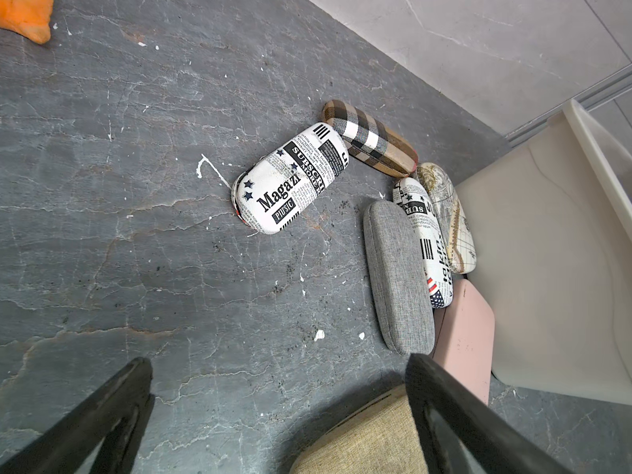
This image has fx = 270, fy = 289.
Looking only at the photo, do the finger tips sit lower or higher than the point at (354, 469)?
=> The finger tips are higher in the photo.
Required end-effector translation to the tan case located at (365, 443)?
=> 6.4 centimeters right, 13.9 centimeters down and 4.7 centimeters forward in the gripper frame.
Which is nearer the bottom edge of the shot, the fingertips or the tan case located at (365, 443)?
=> The tan case located at (365, 443) is nearer the bottom of the shot than the fingertips.
